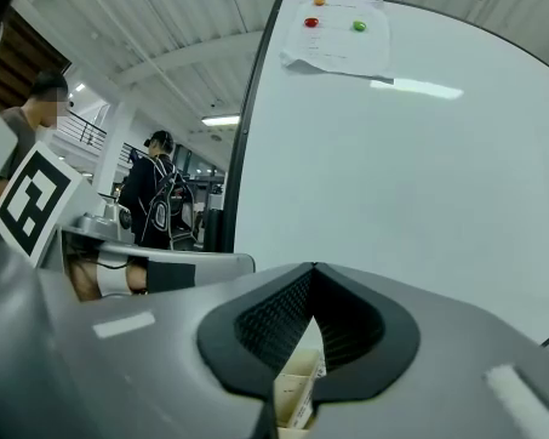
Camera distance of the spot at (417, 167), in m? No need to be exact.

0.19 m

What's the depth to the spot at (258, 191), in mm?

236 mm

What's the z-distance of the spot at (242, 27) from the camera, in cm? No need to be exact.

98 cm

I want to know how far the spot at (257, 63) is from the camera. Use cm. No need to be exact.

25 cm

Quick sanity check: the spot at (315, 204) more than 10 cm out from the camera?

Yes

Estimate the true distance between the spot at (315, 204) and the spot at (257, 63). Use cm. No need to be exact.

26 cm

